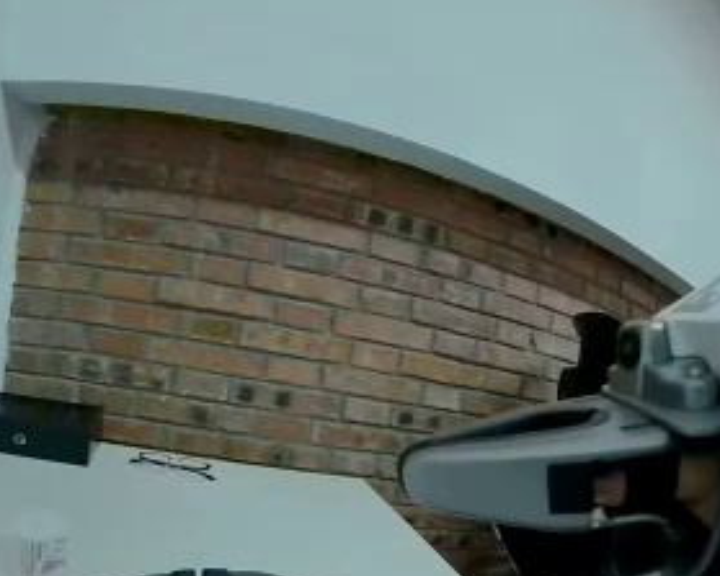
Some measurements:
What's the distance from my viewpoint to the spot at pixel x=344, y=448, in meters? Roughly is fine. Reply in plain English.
In camera coordinates, the spot at pixel x=344, y=448 has a depth of 0.83 meters.
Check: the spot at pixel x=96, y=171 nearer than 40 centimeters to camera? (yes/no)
No
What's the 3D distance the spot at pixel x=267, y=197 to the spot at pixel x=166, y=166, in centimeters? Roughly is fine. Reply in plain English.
distance from the spot at pixel x=267, y=197 to the spot at pixel x=166, y=166 is roughly 21 centimeters
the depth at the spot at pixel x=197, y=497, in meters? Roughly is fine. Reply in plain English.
Looking through the camera, the spot at pixel x=197, y=497 is about 0.52 meters away.
